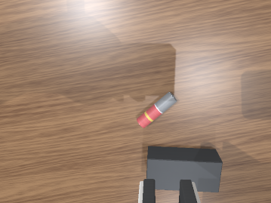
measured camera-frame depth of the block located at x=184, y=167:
251 millimeters
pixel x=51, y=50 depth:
262 millimeters
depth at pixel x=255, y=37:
238 millimeters
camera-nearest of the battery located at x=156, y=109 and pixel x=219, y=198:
The battery located at x=156, y=109
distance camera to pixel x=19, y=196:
320 millimeters
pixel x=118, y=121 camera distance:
278 millimeters
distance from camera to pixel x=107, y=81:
266 millimeters
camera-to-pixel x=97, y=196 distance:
310 millimeters
